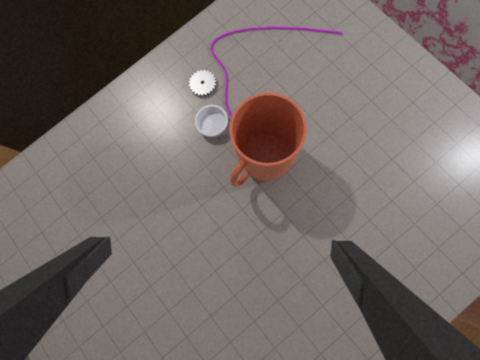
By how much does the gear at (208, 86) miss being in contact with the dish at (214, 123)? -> roughly 1.1in
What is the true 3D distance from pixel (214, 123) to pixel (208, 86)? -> roughly 2.7in
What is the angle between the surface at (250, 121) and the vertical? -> roughly 2°
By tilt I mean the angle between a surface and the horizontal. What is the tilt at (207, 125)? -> roughly 0°
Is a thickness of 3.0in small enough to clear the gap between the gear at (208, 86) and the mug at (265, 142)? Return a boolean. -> true
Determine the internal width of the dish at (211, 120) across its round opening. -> roughly 2.0in
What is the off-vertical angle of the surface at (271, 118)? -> roughly 3°
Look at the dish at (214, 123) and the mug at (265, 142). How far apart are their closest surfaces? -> roughly 1.5in
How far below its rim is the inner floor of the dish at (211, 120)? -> roughly 0.6in
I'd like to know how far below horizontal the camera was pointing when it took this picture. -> roughly 78°
